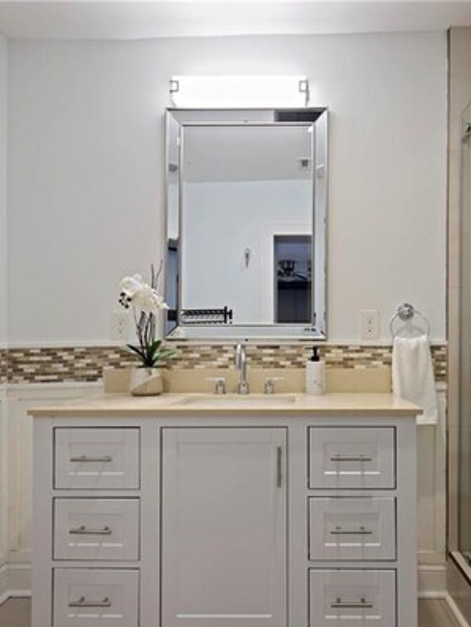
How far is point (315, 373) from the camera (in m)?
2.168
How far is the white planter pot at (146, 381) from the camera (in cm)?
211.5
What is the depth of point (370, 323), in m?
2.258
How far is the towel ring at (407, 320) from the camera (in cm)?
226.2
